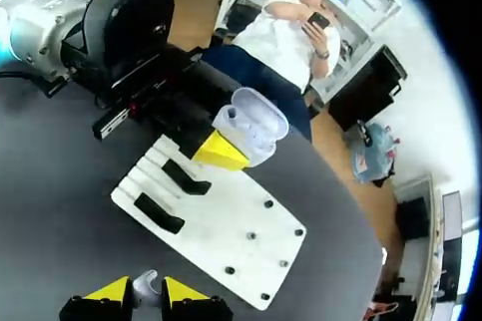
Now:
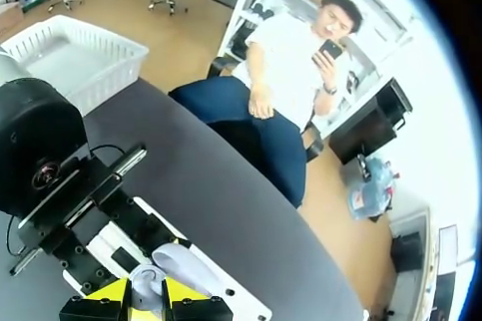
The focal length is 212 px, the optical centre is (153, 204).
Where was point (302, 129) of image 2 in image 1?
[302, 90]
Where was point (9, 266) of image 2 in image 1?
[49, 200]
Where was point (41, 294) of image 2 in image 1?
[86, 222]
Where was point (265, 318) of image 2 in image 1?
[302, 233]
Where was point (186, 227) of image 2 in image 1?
hidden
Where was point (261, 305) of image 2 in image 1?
[296, 221]
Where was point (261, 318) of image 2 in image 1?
[299, 233]
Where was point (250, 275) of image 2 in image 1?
[282, 192]
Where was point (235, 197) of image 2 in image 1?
hidden
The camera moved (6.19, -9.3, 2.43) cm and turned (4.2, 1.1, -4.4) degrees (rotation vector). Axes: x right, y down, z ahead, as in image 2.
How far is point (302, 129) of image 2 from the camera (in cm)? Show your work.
Match in image 1: (302, 90)
Lens distortion: too large to triangulate
Depth by eye ≈ 76.3 cm
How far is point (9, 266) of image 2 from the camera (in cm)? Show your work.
Match in image 1: (49, 200)
Lens distortion: too large to triangulate
Depth by eye ≈ 26.1 cm
